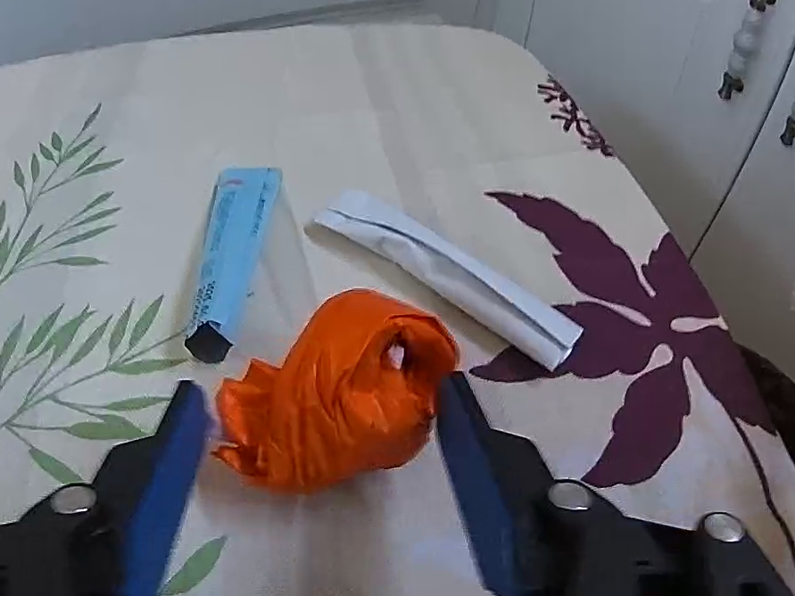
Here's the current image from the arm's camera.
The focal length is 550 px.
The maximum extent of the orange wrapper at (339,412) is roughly 5 centimetres.
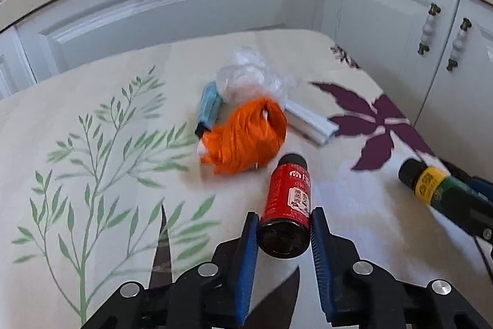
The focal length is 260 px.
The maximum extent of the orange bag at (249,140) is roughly 5 centimetres.
